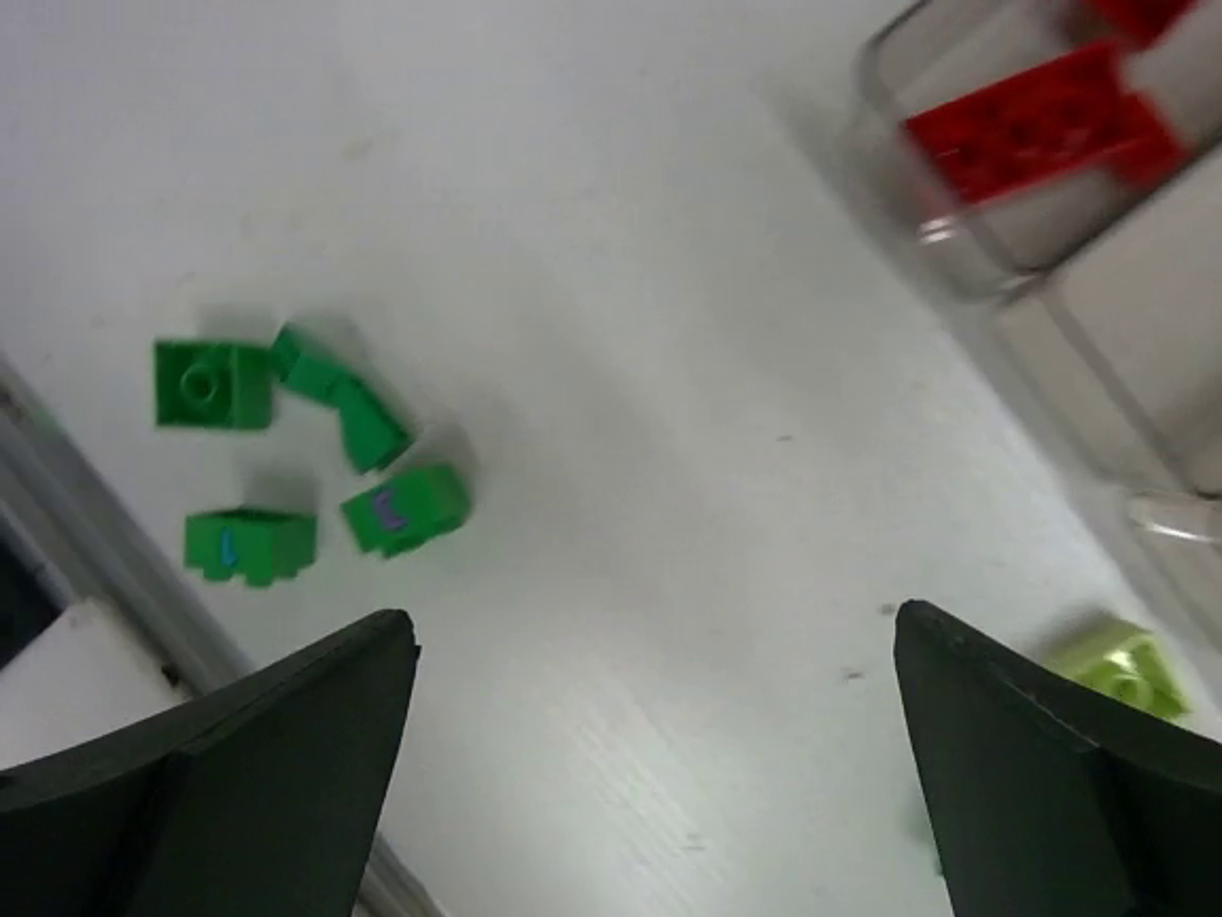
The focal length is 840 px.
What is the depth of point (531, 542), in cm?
30.8
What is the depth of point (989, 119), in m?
0.254
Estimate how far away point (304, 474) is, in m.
0.314
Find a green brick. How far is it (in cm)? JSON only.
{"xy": [266, 546], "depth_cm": 28.7}
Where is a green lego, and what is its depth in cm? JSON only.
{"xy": [215, 383], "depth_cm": 29.1}
